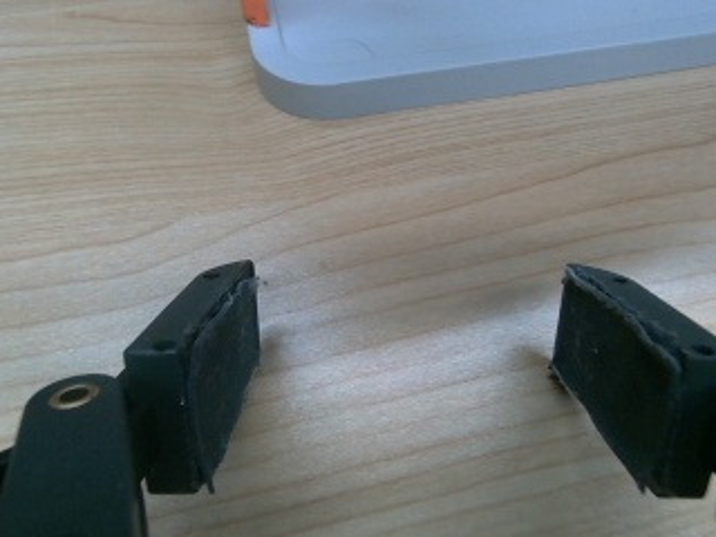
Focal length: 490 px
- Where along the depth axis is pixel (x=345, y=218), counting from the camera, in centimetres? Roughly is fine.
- Around 13 cm.
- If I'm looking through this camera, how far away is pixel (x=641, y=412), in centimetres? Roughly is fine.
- Its depth is about 7 cm.
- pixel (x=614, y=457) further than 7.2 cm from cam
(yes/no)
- Yes.
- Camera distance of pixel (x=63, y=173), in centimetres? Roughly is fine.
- Close to 13 cm.
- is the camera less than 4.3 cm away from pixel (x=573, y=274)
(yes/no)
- No.
